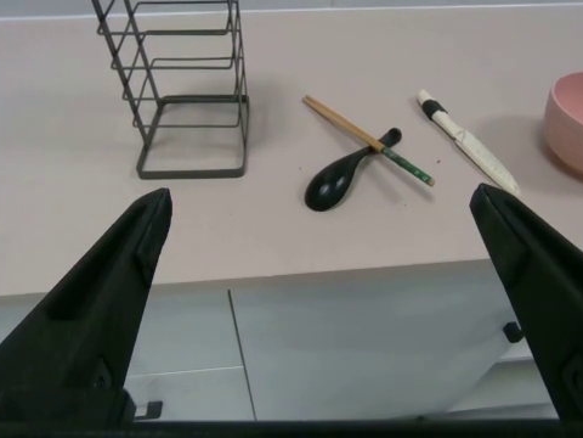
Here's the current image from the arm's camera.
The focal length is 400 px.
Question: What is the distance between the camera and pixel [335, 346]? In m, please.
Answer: Roughly 0.482m from the viewpoint.

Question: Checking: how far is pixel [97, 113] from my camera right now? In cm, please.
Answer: I'd estimate 51.8cm.

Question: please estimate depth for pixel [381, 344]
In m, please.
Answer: Estimated at 0.494m.

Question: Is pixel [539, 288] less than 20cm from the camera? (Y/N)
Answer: Y

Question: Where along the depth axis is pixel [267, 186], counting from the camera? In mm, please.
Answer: It's about 418mm away.

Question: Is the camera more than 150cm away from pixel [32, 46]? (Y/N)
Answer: N

